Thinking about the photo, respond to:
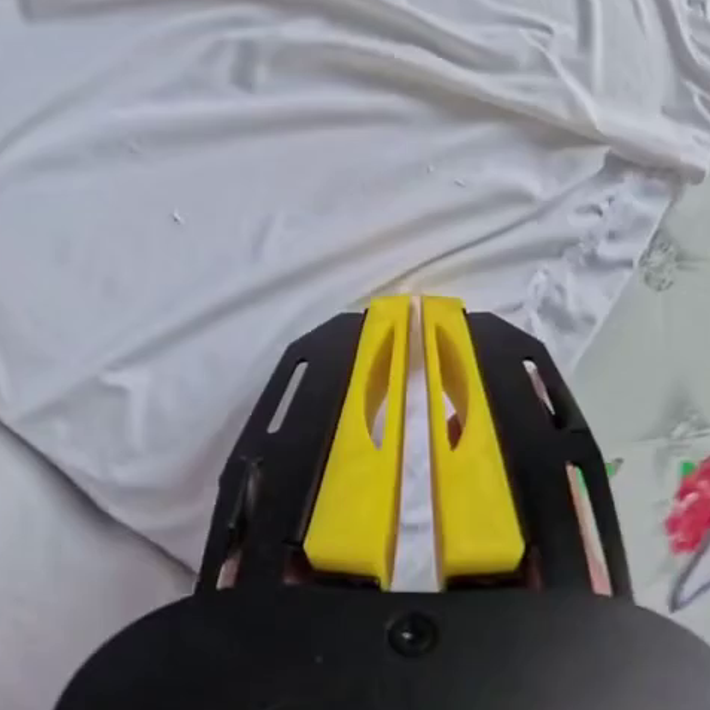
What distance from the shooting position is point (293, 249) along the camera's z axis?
15.4 cm

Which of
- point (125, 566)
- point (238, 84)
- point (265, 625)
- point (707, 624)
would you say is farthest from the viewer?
point (707, 624)

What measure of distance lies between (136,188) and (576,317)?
20.0 centimetres

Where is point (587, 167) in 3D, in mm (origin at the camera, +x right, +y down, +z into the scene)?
(110, -88, 165)

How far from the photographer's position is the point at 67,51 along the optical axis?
127mm

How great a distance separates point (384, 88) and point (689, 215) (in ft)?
0.626

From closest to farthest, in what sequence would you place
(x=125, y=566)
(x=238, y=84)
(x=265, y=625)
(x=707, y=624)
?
(x=265, y=625)
(x=238, y=84)
(x=125, y=566)
(x=707, y=624)

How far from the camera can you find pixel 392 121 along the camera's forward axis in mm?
152

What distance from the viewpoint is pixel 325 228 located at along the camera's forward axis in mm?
155

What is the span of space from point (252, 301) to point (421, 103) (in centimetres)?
10.7

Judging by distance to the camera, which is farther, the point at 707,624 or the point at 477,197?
the point at 707,624

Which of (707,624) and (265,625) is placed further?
(707,624)

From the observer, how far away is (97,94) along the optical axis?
13.3 centimetres

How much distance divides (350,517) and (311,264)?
10.9 cm

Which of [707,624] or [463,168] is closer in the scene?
[463,168]

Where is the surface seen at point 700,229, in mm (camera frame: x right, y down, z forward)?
(206, -71, 187)

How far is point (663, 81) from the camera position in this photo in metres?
0.168

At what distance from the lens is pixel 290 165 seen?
0.150 metres

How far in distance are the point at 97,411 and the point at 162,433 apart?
0.097ft

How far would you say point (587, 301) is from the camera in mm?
179

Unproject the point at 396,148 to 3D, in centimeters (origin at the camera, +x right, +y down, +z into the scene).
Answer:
(1.6, -8.3, 15.4)

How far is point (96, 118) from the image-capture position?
0.134 m

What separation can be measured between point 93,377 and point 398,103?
16.6 centimetres
